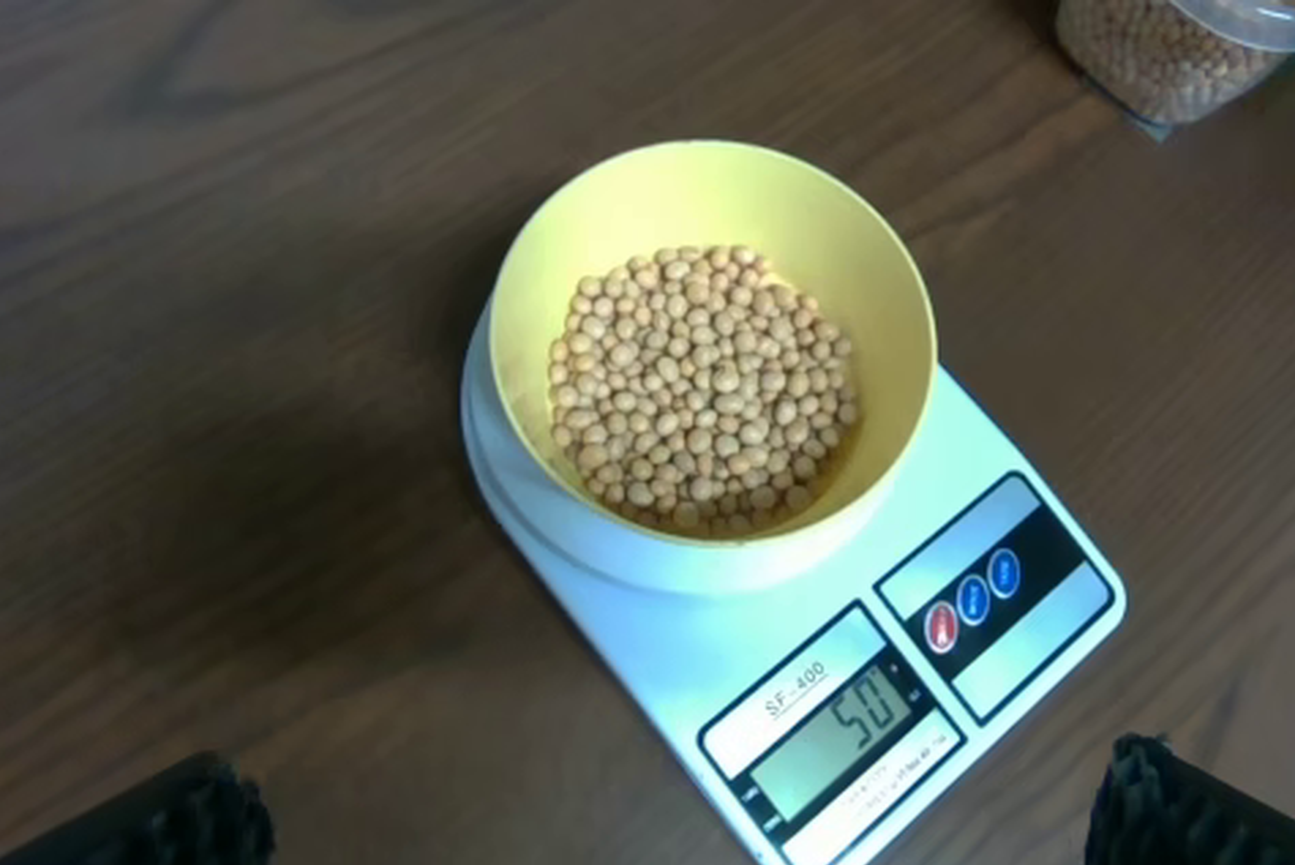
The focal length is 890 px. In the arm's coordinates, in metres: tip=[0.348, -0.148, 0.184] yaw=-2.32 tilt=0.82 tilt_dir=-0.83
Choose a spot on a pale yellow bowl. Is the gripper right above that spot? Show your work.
Pale yellow bowl: pixel (704, 192)
Going straight down, the gripper lands at: (623, 820)
Offset right in the picture ≈ 0.017 m
Offset up in the picture ≈ 0.177 m
Picture right, in the arm's axes = (cos(yaw), sin(yaw)) = (cos(-2.32), sin(-2.32)) = (-0.681, -0.732)
Picture up, in the arm's axes = (-sin(yaw), cos(yaw)) = (0.732, -0.681)
Move = offset right · picture right + offset up · picture up = 0.017 · (-0.681, -0.732) + 0.177 · (0.732, -0.681) = (0.118, -0.133) m
New position = tip + move = (0.348, -0.148) + (0.118, -0.133) = (0.466, -0.281) m
Length of the move = √(0.118² + (-0.133)²) = 0.178 m
Lined up (within 0.02 m)? 0.178 ≥ 0.02, so no
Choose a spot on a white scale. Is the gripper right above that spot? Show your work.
White scale: pixel (830, 686)
Going straight down, the gripper lands at: (623, 820)
Offset right in the picture ≈ 0.061 m
Offset up in the picture ≈ 0.039 m
Picture right, in the arm's axes = (cos(yaw), sin(yaw)) = (cos(-2.32), sin(-2.32)) = (-0.681, -0.732)
Picture up, in the arm's axes = (-sin(yaw), cos(yaw)) = (0.732, -0.681)
Move = offset right · picture right + offset up · picture up = 0.061 · (-0.681, -0.732) + 0.039 · (0.732, -0.681) = (-0.013, -0.071) m
New position = tip + move = (0.348, -0.148) + (-0.013, -0.071) = (0.335, -0.219) m
Length of the move = √((-0.013)² + (-0.071)²) = 0.072 m
Lined up (within 0.02 m)? 0.072 ≥ 0.02, so no
